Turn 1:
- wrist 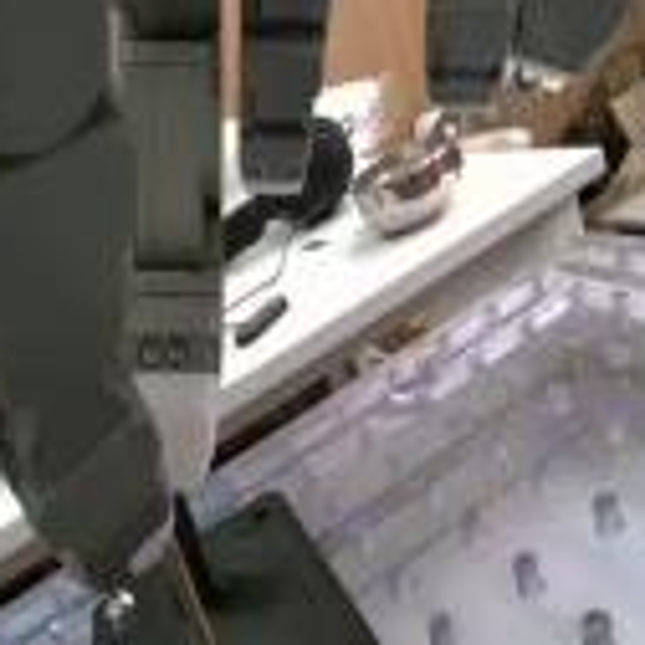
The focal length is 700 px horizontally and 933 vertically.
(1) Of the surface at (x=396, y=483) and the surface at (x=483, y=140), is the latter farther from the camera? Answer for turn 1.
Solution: Yep.
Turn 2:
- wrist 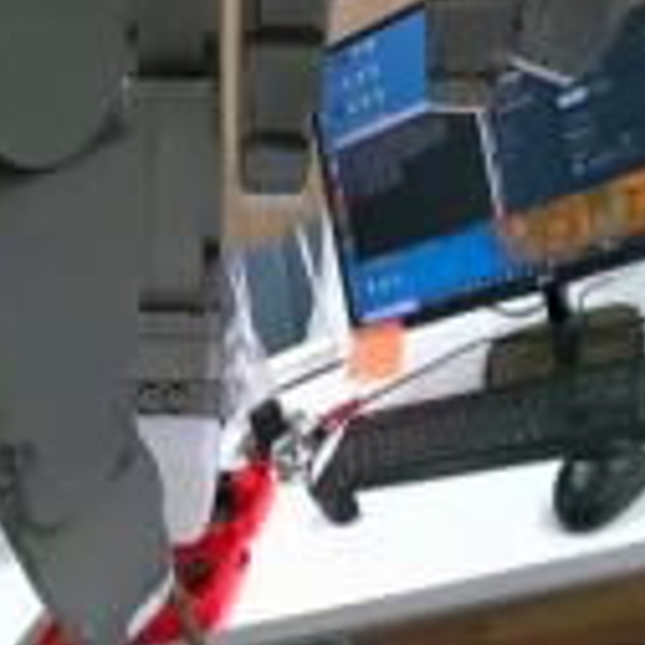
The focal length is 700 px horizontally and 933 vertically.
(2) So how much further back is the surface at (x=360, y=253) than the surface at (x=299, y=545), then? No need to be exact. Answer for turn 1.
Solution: Depth difference is 52 cm.
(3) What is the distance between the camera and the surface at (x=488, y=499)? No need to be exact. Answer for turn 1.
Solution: Estimated at 21 cm.
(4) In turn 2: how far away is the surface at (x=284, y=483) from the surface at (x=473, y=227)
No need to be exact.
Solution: About 36 cm.
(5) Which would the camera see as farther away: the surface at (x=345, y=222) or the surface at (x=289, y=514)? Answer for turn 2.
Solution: That would be the surface at (x=345, y=222).
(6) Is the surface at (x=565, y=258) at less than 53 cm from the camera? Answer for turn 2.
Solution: Nope.
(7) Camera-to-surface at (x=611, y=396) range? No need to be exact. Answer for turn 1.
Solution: Maybe 23 cm.
